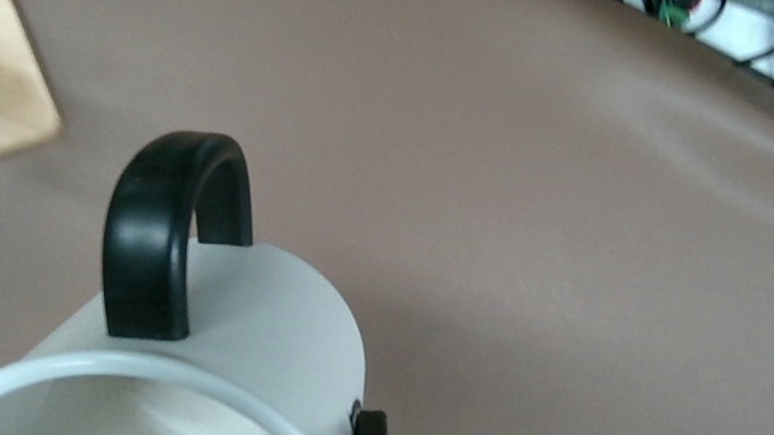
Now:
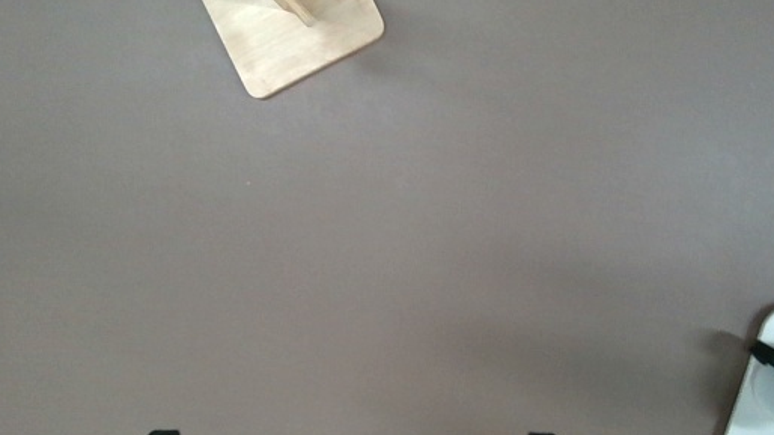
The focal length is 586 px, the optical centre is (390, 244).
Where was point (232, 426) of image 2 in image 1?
out of view
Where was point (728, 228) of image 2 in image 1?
[502, 421]
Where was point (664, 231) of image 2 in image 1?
[430, 425]
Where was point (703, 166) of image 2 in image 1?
[478, 345]
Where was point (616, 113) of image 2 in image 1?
[377, 273]
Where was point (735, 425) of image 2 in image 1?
out of view
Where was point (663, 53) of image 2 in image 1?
[436, 204]
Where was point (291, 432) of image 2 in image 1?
out of view
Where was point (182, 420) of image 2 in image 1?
out of view
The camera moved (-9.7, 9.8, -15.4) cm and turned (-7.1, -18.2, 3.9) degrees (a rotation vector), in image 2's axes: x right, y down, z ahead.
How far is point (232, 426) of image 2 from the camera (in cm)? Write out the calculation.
Same point in image 1: out of view, so can't triangulate
Depth by eye ≈ 68.4 cm
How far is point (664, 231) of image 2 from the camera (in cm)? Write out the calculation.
Same point in image 1: (430, 425)
Lens distortion: small
With the camera's turn undone = (430, 425) rotated by (7.1, 18.2, -3.9) degrees = (634, 349)
Parallax in y = 349 - 231 = 118 px
Pixels from centre = 349 - 244 = 105 px
Depth = (focal length × move down - pixels from centre × move ahead) / parallax = (586 × 9.8 - 105 × (-15.4)) / 118 = (5742.8 - (-1617)) / 118 = 7359.8 / 118 = 62.4 cm
